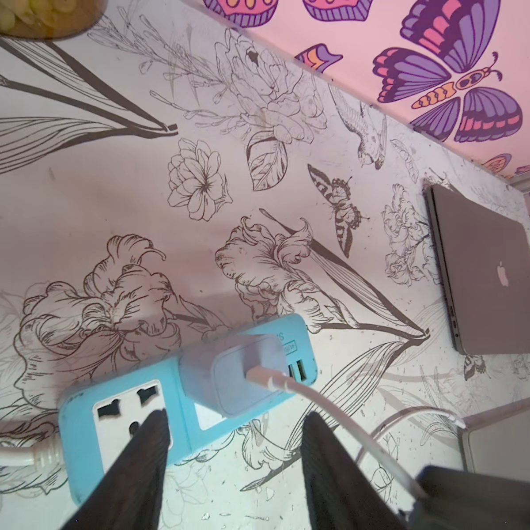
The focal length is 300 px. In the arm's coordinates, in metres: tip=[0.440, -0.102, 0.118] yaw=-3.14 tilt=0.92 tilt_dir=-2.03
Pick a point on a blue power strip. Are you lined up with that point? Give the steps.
Blue power strip: at (196, 425)
Spot straight below the gripper: (165, 404)
Gap right in the picture ≈ 0.019 m
Gap up in the picture ≈ -0.012 m
Picture right, in the arm's axes = (cos(yaw), sin(yaw)) = (cos(-3.14), sin(-3.14)) = (-1.000, -0.002)
Picture up, in the arm's axes = (-sin(yaw), cos(yaw)) = (0.002, -1.000)
Move = gap right × picture right + gap up × picture up = 0.019 × (-1.000, -0.002) + (-0.012) × (0.002, -1.000) = (-0.019, 0.012) m
New position = tip + move = (0.440, -0.102) + (-0.019, 0.012) = (0.421, -0.090) m
Length of the move = √((-0.019)² + 0.012²) = 0.022 m
Lined up (within 0.02 m)? 0.022 ≥ 0.02, so no
